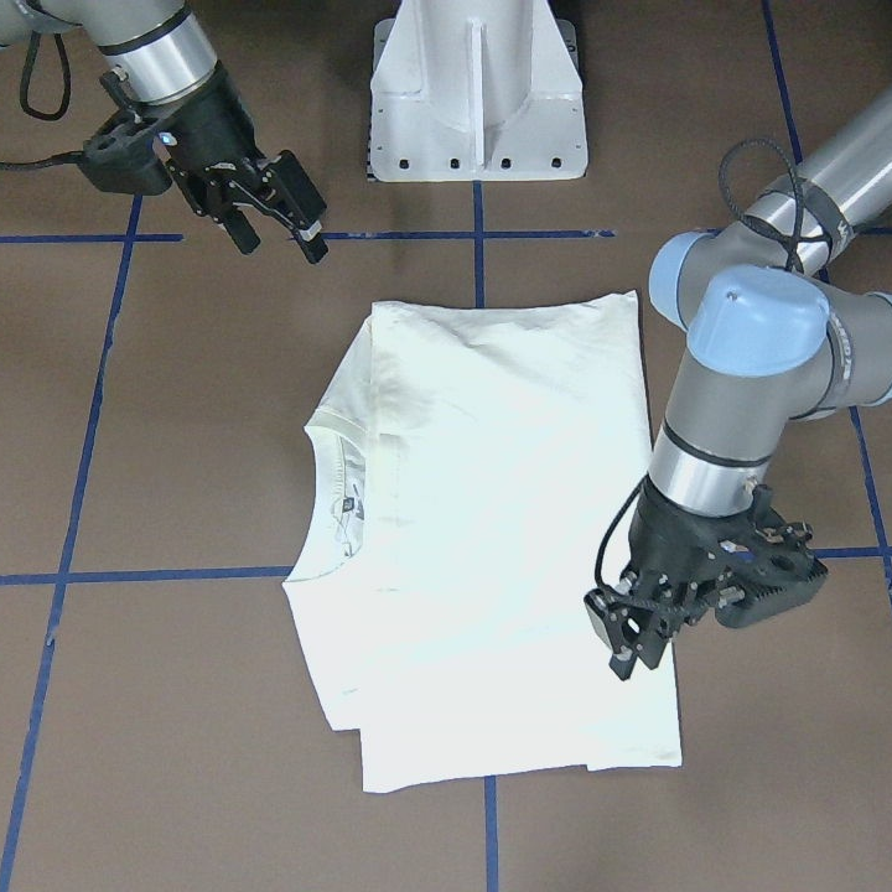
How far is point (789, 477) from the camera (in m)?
0.89
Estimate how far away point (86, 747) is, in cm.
75.1
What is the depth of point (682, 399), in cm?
54.3
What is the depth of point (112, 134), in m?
0.65
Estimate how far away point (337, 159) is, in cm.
103.4
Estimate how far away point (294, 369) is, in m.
0.92
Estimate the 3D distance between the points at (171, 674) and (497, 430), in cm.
38.3
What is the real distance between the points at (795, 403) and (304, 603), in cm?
50.2
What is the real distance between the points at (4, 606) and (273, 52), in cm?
75.1
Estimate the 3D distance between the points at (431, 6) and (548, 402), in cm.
44.6
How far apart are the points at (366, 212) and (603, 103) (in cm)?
33.8
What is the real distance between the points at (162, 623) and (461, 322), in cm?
42.3
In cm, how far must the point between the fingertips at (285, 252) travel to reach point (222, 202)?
6.8
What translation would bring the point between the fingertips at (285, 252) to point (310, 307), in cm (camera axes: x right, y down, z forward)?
-1.7, 2.7, 14.8
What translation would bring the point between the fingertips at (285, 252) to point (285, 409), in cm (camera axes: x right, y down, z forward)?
-2.8, 14.3, 9.2
